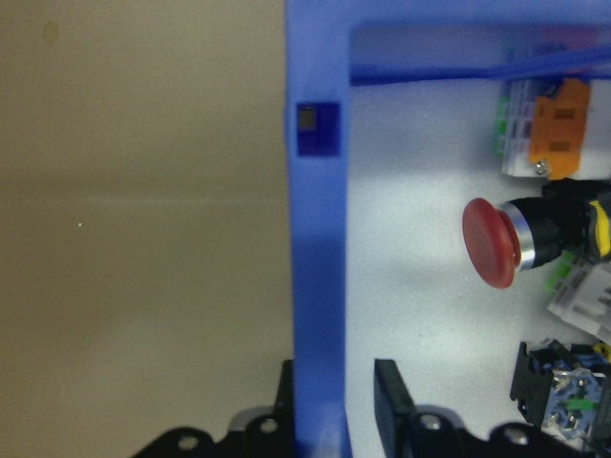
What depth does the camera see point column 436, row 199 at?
20.8 centimetres.

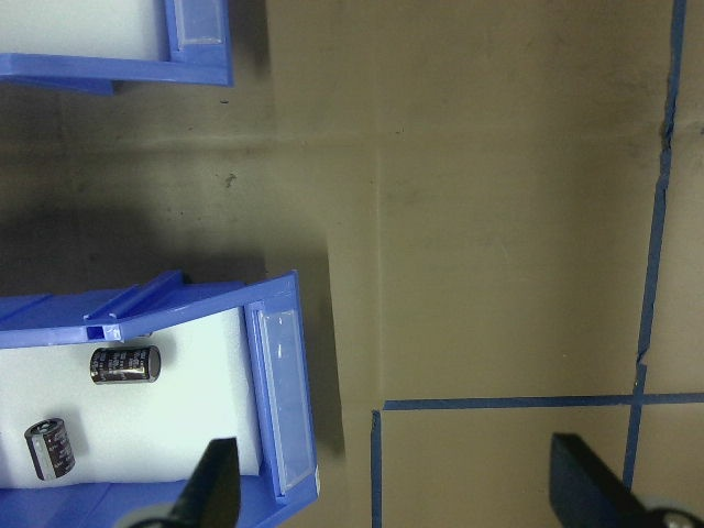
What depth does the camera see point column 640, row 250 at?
42.7 centimetres.

